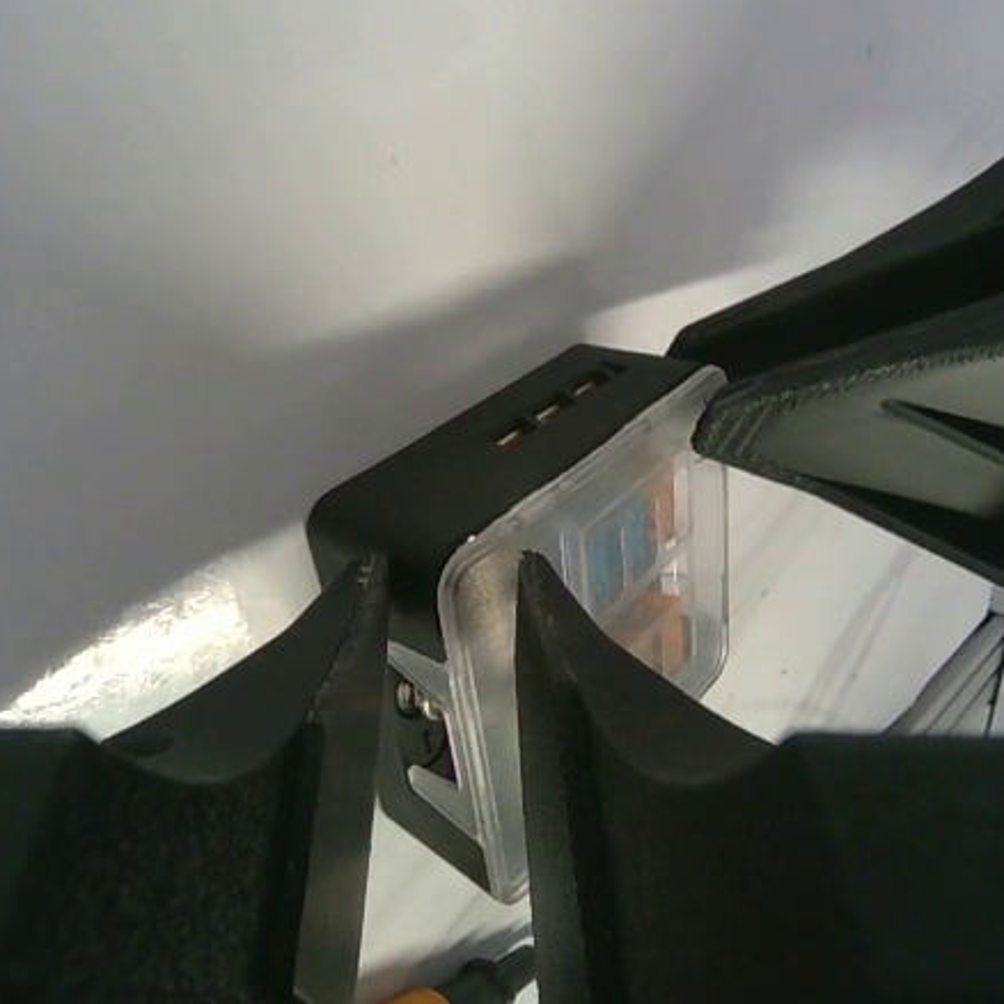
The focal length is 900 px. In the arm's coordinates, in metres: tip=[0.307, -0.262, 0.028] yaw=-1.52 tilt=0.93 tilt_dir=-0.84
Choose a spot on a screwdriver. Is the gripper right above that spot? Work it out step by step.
Screwdriver: at (487, 975)
Where the gripper would land: (411, 565)
Error right in the picture ~ 0.037 m
Error up in the picture ~ -0.136 m
Picture right, in the arm's axes = (cos(yaw), sin(yaw)) = (cos(-1.52), sin(-1.52)) = (0.051, -0.999)
Picture up, in the arm's axes = (-sin(yaw), cos(yaw)) = (0.999, 0.051)
Move = error right * picture right + error up * picture up = 0.037 * (0.051, -0.999) + (-0.136) * (0.999, 0.051) = (-0.134, -0.044) m
Goal = tip + move = (0.307, -0.262) + (-0.134, -0.044) = (0.173, -0.306) m
Distance to move = sqrt((-0.134)**2 + (-0.044)**2) = 0.141 m
Lined up (within 0.02 m)? 0.141 >= 0.02, so no
